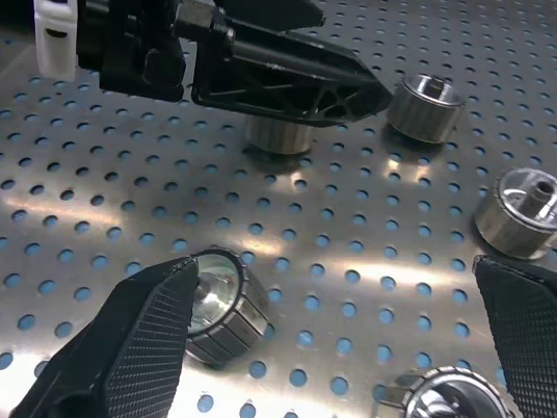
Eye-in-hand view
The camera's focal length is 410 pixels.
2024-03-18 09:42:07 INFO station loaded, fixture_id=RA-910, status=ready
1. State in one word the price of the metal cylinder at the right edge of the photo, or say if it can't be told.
Unknown
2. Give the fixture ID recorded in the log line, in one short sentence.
The fixture ID is RA-910.
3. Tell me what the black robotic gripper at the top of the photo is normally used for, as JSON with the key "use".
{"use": "grasping and moving objects"}
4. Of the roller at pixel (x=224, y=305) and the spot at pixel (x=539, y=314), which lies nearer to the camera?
The spot at pixel (x=539, y=314).
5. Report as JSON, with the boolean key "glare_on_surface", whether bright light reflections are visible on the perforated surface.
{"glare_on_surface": true}
